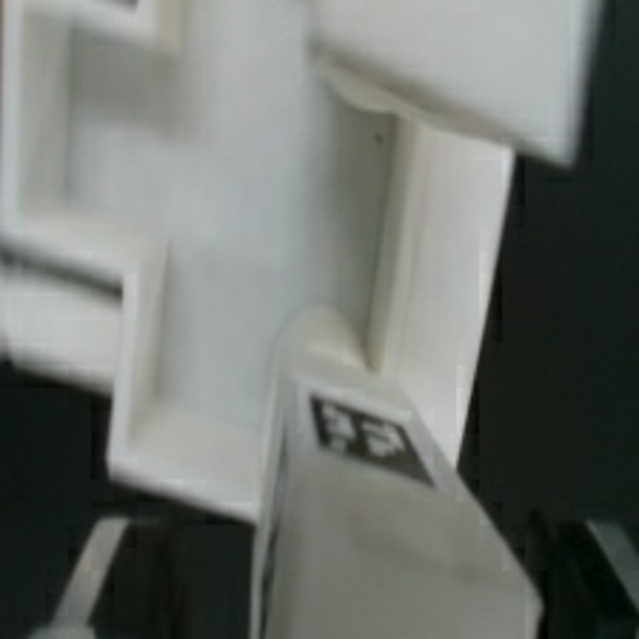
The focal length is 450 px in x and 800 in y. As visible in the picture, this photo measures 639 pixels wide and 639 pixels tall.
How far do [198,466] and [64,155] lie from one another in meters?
0.065

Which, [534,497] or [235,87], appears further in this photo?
[534,497]

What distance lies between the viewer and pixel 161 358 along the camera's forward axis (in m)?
0.142

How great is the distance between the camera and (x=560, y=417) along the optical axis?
0.153 m

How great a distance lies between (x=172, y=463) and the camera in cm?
12.9

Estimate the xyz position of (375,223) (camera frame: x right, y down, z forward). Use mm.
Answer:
(16, -16, 139)

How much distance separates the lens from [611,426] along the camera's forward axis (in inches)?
6.06

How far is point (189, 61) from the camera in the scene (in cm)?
13.1

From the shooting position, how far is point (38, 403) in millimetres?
146

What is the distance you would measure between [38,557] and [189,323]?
72 millimetres

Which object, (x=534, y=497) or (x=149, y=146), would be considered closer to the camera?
(x=149, y=146)

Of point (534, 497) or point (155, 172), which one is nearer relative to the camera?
point (155, 172)

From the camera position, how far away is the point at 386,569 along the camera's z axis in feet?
0.207

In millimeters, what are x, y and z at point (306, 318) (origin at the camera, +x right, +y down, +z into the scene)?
(-5, 1, 139)

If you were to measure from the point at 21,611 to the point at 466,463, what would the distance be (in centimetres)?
15.6

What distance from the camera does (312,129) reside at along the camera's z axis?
5.32 inches

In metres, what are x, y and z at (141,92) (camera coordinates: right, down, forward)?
(-0.053, -0.036, 0.132)

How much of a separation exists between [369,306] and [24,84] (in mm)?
99

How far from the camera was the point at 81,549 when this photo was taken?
0.153 meters

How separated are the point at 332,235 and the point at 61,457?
0.098 metres

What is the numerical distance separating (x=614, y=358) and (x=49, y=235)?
0.173m
